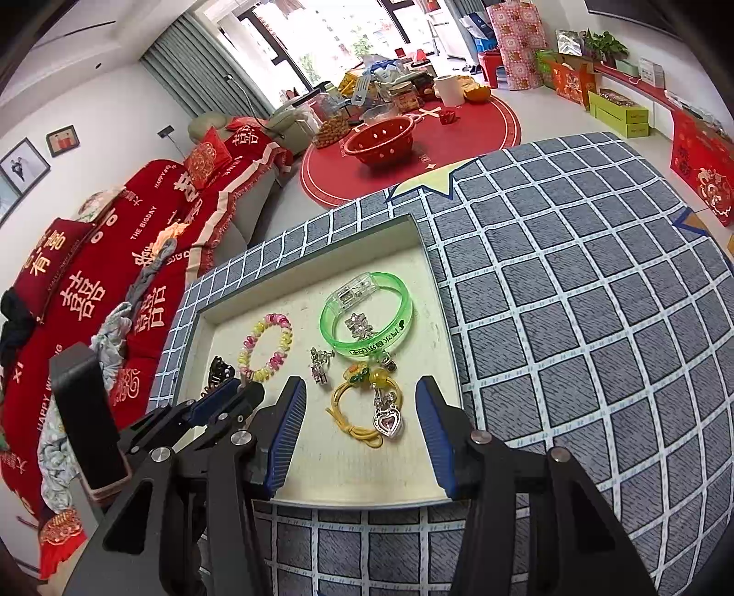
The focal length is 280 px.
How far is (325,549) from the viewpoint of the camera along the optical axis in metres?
0.142

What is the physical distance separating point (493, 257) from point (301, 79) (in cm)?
469.5

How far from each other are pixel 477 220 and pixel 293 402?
0.723ft

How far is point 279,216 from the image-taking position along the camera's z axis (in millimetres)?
1750

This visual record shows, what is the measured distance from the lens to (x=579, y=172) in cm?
19.7

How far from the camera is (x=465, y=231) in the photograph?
232 mm

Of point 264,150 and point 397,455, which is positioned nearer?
point 397,455

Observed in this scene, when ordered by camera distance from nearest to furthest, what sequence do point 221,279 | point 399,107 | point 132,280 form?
1. point 221,279
2. point 399,107
3. point 132,280

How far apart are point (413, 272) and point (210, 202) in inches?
57.30

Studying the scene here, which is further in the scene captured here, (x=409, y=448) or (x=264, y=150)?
(x=264, y=150)

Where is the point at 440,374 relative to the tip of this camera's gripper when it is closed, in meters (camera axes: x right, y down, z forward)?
(0.052, 0.003, 0.048)

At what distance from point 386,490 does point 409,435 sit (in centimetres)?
3.9

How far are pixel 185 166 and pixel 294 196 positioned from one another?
993 millimetres

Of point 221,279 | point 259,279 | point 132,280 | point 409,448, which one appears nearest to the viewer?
point 409,448

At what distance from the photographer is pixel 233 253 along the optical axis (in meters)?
1.260

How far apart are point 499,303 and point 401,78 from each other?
1.065 metres

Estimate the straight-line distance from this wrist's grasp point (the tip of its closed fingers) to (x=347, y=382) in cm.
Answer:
7.4

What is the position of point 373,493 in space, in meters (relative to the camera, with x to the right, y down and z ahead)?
(0.009, 0.114, 0.153)

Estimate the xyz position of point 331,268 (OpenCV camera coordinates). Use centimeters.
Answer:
(-2.7, -4.3, 27.0)

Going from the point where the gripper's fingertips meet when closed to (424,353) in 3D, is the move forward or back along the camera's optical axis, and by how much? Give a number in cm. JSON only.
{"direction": "forward", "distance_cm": 6.1}

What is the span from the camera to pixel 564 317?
0.502ft

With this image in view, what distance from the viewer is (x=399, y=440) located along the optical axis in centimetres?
16.6

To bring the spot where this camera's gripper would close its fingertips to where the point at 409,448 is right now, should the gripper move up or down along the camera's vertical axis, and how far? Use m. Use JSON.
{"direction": "down", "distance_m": 0.047}

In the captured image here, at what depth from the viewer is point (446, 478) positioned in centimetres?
7.1

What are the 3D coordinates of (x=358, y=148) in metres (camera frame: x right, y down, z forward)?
(-0.003, -0.413, 0.621)

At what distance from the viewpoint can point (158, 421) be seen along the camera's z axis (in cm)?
17.1

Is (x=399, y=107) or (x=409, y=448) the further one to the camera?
(x=399, y=107)
